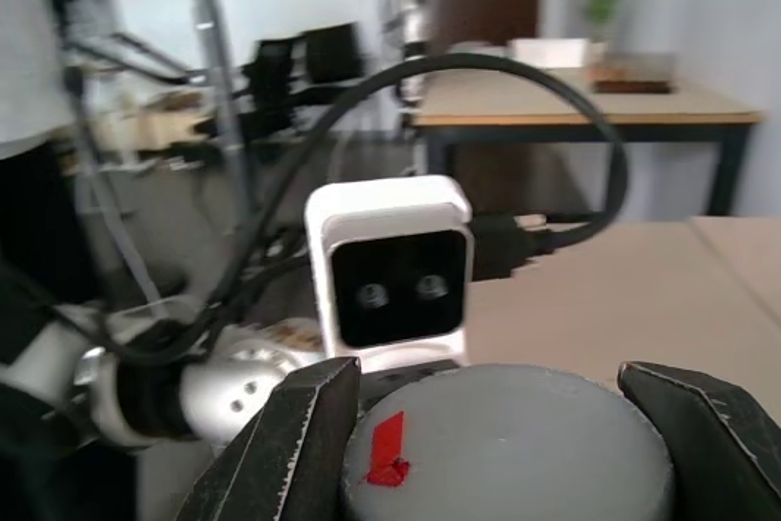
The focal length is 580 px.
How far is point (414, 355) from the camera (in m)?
0.190
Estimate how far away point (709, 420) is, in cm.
7.3
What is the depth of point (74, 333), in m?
0.264
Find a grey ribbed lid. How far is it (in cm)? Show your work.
Pixel: (529, 511)
Edge pixels: (345, 490), (672, 501)
Size in pixels = √((672 - 345)² + (501 - 490)²) = 327 px
Physical size ≈ 4.3 cm
Depth = focal length · physical size / size in pixels = 580 · 4.3 / 327 = 7.6 cm
